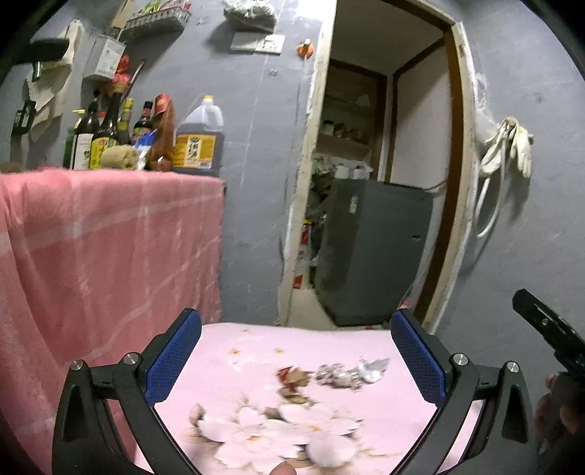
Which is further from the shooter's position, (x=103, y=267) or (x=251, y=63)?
(x=251, y=63)

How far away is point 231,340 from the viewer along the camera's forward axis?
32.1 cm

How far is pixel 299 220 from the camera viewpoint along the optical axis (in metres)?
0.704

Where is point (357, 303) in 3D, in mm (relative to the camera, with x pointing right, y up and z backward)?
(365, -330, -1227)

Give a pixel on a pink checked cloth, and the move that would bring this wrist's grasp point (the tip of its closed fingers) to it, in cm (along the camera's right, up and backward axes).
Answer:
[109, 248], offset (-15.3, 3.3, -1.0)

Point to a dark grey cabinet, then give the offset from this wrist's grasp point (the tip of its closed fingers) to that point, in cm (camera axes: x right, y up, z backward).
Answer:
(373, 248), offset (42.0, 2.2, -100.7)

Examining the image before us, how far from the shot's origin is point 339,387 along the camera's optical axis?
268 millimetres

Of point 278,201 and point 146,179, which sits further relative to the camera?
point 278,201

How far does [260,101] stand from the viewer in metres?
0.577

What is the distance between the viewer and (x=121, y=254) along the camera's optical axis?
159mm

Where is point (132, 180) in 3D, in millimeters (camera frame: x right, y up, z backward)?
(-153, 62, -166)

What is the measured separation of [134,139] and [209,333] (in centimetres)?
58.9

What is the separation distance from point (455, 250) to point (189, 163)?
41.36 inches

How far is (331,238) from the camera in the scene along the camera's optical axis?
1442mm

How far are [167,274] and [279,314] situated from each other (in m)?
0.551

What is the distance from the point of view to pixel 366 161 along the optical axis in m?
1.920

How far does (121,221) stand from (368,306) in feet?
4.263

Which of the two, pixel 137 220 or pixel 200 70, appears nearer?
pixel 137 220

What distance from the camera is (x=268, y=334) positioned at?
1.172 feet

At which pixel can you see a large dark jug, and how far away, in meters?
(199,139), 0.512 meters
